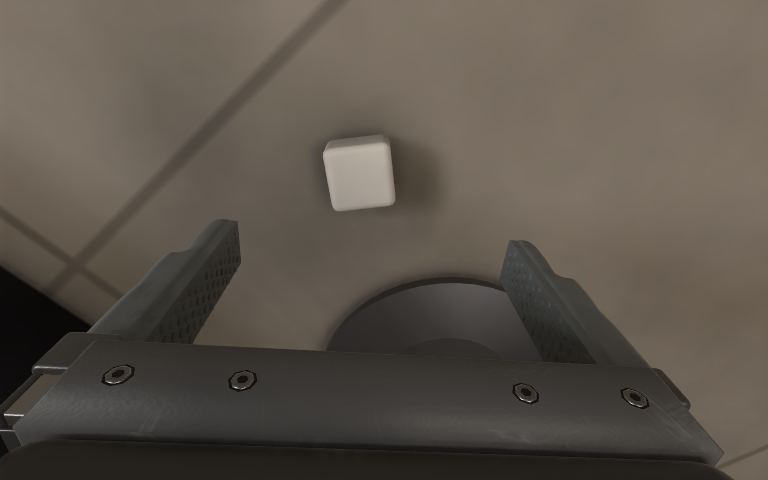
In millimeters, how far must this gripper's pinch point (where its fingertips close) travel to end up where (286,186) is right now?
92

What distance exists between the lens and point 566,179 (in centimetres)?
23.2

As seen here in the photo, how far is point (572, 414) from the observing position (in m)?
0.067

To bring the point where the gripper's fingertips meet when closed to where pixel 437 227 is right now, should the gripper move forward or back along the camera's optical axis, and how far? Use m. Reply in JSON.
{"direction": "forward", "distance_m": 0.080}

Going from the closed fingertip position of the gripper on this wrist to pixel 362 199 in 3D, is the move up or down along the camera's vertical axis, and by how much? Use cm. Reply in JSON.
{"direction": "up", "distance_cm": 2.6}

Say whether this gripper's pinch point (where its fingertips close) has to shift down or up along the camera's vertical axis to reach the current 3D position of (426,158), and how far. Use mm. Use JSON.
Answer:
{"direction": "up", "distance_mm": 52}

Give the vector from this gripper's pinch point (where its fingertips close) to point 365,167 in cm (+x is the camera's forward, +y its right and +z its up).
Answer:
(3.5, -0.6, 4.2)

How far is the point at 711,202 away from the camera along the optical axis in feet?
0.791

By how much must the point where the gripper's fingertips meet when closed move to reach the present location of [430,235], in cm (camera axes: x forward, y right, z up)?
(8.3, 3.3, 0.8)

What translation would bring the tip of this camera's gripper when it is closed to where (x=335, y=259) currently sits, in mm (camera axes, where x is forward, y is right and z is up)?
(89, -28, -8)

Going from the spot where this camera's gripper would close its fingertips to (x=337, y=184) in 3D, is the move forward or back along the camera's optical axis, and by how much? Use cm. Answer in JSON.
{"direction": "forward", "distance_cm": 3.9}

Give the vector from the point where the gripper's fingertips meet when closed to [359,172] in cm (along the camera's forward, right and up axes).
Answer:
(3.6, -0.9, 3.9)

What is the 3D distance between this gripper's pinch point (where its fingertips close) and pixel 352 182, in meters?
0.053

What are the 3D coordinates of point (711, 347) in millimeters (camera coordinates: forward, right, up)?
(295, 249, -82)

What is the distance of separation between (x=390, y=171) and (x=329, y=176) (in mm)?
32

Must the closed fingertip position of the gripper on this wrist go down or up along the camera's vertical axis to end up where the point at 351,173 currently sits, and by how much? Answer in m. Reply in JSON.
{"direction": "up", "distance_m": 0.039}

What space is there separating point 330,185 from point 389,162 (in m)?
0.033

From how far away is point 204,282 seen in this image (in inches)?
4.95

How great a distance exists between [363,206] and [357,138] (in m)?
0.037

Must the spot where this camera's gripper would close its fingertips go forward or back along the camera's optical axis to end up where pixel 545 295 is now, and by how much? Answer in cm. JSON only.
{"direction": "back", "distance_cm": 3.5}
